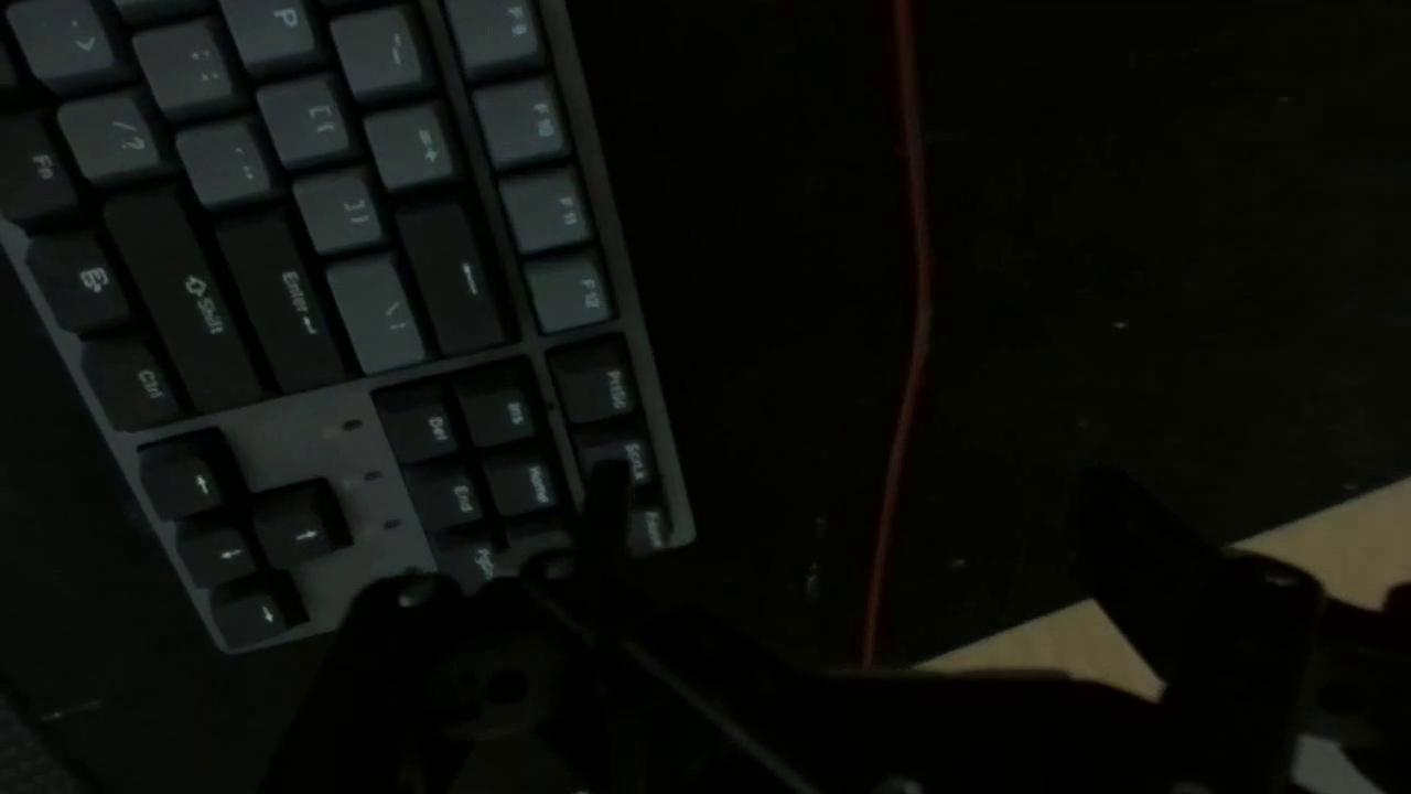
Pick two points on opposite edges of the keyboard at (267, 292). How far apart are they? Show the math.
Physical size ≈ 12.5 cm
Opposite edges: (55, 344), (614, 208)
Size in the image = √((614 − 55)² + (344 − 208)²) = 575 px
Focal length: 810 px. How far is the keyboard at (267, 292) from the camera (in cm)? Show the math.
Distance from the camera = focal length × physical size / size in the image = 810 × 12.5 / 575 = 17.6 cm
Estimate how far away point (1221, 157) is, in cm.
24.0
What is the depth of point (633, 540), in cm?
20.4
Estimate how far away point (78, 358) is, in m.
0.178
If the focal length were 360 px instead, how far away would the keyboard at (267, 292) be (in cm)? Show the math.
Distance from the camera = focal length × physical size / size in the image = 360 × 12.5 / 575 = 7.8 cm
